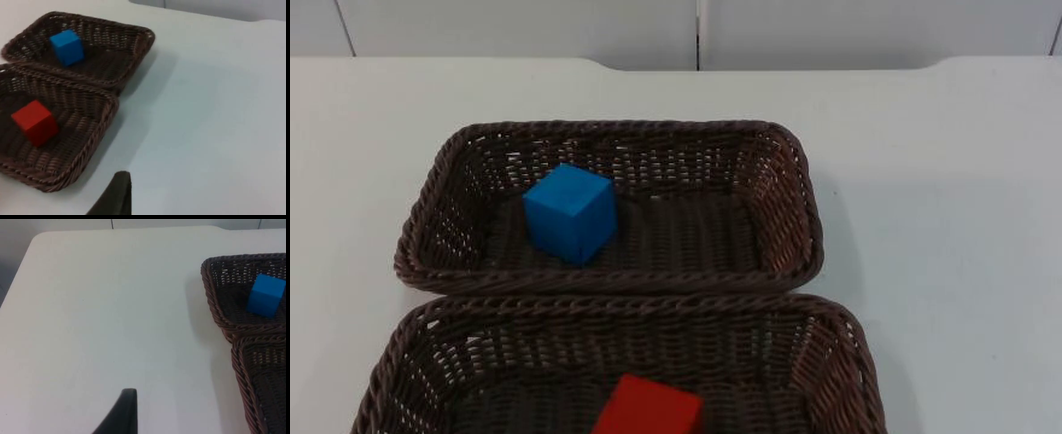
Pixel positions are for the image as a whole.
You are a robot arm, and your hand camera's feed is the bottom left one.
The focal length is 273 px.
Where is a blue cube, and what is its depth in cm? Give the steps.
Location: (266, 295)
Edge pixels: (259, 314), (272, 276)
Size in pixels = sqrt((272 - 259)**2 + (314 - 276)**2) = 40 px
Actual size ~ 7.0 cm
Distance = focal length * actual size / size in pixels = 273 * 7.0 / 40 = 47.8 cm
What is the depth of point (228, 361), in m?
0.460
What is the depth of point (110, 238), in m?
0.717
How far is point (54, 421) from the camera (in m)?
0.404
